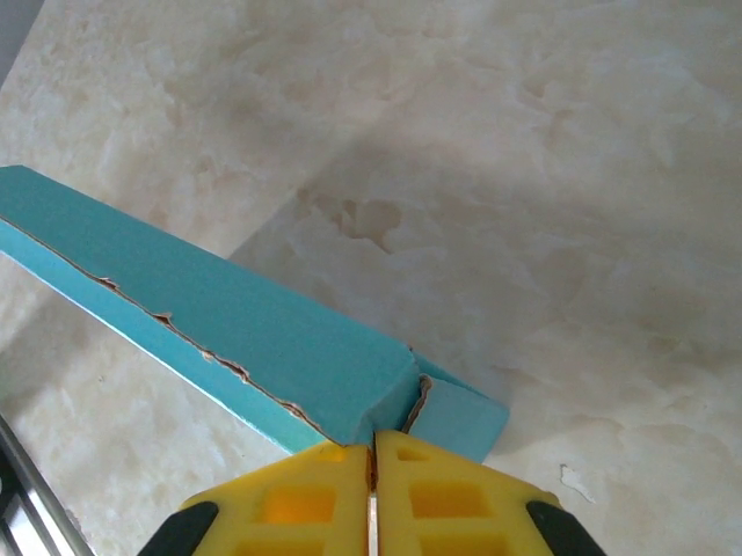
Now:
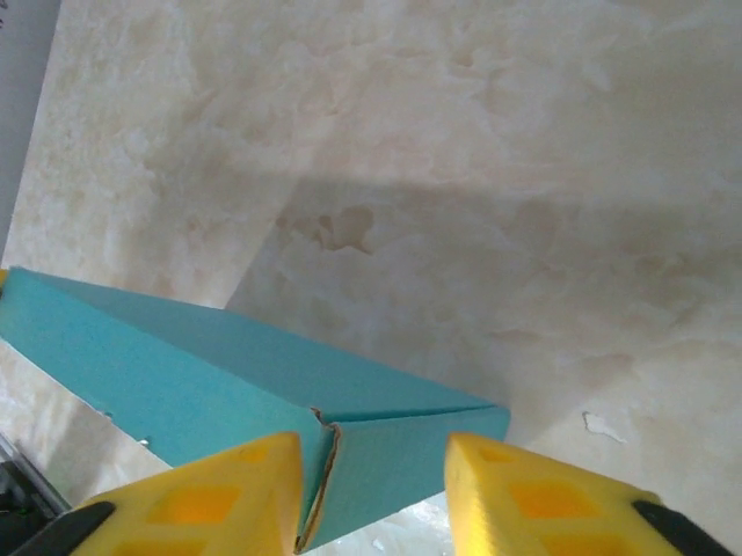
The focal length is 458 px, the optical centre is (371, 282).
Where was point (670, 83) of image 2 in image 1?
[730, 179]
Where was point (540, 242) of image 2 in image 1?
[563, 292]
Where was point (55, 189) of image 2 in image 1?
[55, 80]
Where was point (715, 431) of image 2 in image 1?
[680, 513]
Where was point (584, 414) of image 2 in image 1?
[562, 466]
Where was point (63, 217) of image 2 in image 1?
[58, 113]
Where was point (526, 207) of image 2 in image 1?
[559, 255]
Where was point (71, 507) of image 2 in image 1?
[2, 418]
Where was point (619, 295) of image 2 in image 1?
[625, 365]
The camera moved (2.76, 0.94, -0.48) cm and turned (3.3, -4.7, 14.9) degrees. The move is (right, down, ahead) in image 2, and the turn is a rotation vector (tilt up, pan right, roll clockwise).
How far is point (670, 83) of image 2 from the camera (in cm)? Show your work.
Same point in image 1: (730, 179)
Lens distortion: small
Without the rotation = (730, 179) rotated by (-3.3, 4.7, -14.9) degrees = (749, 102)
Parallax in x = 749 - 670 = 79 px
Pixels from centre = 749 - 371 = 378 px
Depth = (focal length * move right - pixels from centre * move ahead) / parallax = (458 * 2.76 - 378 * (-0.48)) / 79 = (1264.08 - (-181.44)) / 79 = 1445.52 / 79 = 18.3 cm
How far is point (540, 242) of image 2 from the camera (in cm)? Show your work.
Same point in image 1: (563, 292)
Lens distortion: small
Without the rotation = (563, 292) rotated by (-3.3, 4.7, -14.9) degrees = (608, 262)
Parallax in x = 608 - 540 = 68 px
Pixels from centre = 608 - 371 = 237 px
Depth = (focal length * move right - pixels from centre * move ahead) / parallax = (458 * 2.76 - 237 * (-0.48)) / 68 = (1264.08 - (-113.76)) / 68 = 1377.84 / 68 = 20.3 cm
